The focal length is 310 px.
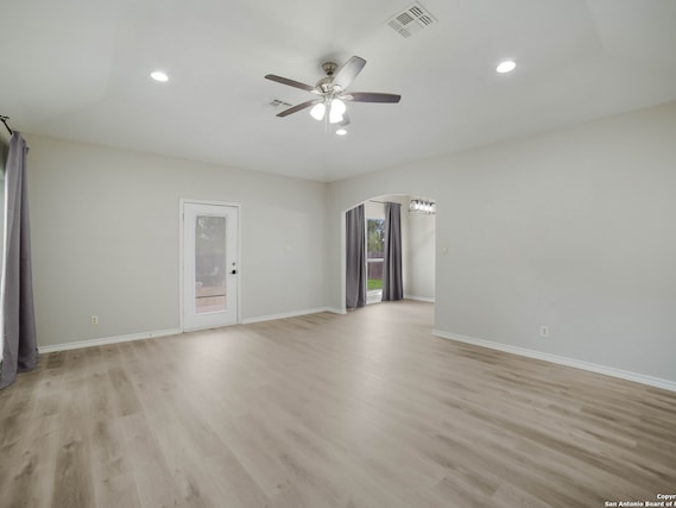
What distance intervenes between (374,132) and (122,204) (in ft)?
12.1

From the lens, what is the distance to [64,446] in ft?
6.76

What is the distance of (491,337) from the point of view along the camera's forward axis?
14.4 feet

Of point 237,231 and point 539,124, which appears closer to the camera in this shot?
point 539,124

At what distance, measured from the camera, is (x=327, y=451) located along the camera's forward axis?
2.08m

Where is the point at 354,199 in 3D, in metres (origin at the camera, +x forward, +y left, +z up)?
(6.35, -0.32, 1.10)

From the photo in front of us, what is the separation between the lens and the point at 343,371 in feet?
11.4

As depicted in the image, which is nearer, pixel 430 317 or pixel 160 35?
pixel 160 35

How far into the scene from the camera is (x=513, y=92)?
10.4 ft

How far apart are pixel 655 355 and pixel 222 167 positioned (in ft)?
20.0

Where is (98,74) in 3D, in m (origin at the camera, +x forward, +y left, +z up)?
(2.70, 2.13, 1.59)

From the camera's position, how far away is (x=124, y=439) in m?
2.16

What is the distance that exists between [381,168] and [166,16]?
13.6ft

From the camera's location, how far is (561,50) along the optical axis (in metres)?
2.53

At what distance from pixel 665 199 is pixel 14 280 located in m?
6.59

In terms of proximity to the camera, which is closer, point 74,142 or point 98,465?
point 98,465

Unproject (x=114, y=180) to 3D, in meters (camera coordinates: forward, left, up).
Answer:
(4.34, 3.18, 1.04)

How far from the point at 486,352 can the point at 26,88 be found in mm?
5737

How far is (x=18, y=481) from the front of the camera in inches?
68.3

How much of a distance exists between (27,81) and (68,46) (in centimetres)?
80

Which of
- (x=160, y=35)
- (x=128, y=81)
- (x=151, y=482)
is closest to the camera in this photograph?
(x=151, y=482)

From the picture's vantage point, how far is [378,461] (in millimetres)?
1992

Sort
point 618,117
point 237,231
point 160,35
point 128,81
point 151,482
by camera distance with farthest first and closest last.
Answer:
point 237,231, point 618,117, point 128,81, point 160,35, point 151,482
